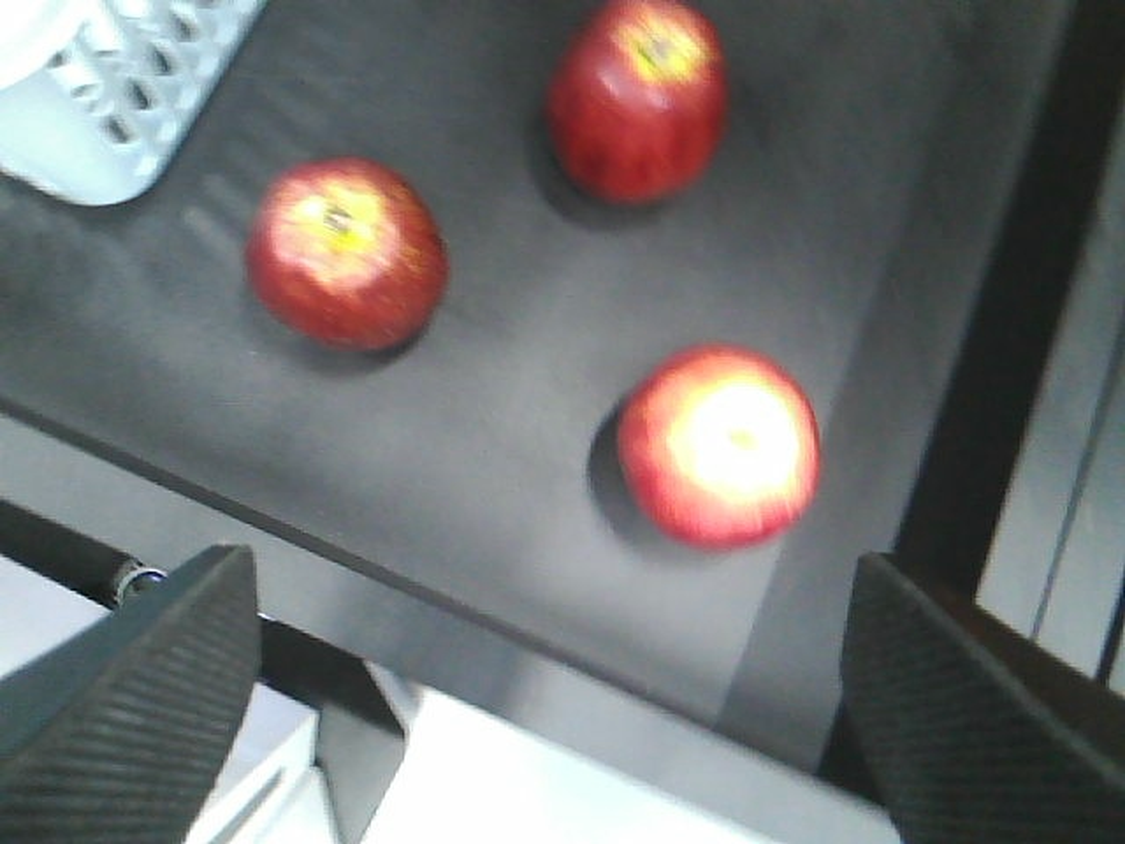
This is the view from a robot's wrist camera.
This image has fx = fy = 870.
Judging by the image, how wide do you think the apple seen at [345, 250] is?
7.2cm
